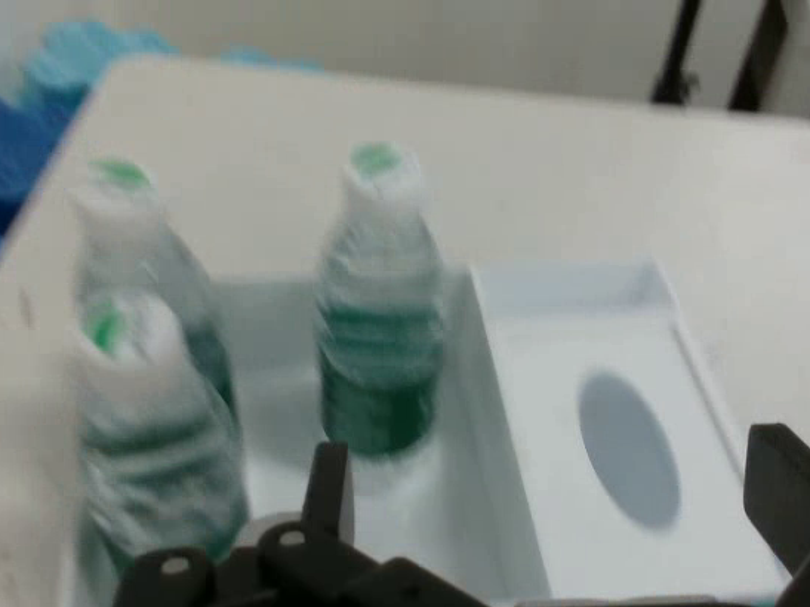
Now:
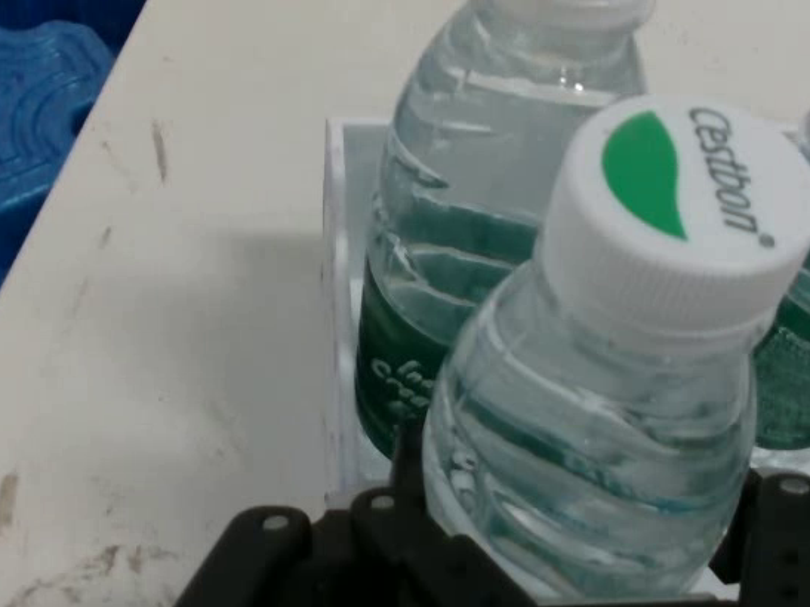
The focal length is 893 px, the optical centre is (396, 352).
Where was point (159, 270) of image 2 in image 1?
[20, 383]
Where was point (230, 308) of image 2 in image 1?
[65, 404]
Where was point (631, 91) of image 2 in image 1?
[181, 266]
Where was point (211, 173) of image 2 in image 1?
[60, 318]
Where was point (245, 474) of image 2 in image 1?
[65, 504]
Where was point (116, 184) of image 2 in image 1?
out of view
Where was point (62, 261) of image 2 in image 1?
out of view
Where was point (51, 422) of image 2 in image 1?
out of view
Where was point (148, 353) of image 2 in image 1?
[8, 435]
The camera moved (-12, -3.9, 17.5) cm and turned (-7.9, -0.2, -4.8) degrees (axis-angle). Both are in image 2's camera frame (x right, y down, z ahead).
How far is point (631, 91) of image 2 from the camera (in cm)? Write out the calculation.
Same point in image 1: (181, 266)
Lens distortion: small
Without the rotation = (181, 266) rotated by (7.9, 0.2, 4.8) degrees = (192, 121)
Shift in x = 192 - 631 = -439 px
Pixels from centre = 192 - 396 = -204 px
Depth = (focal length × move right - pixels from centre × move ahead) / shift = (893 × (-12) - (-204) × 17.5) / (-439) = (-10716 - (-3570)) / (-439) = -7146 / (-439) = 16.3 cm
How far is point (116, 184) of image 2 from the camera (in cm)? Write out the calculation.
Same point in image 1: out of view, so can't triangulate
Estimated depth ≈ 35.1 cm
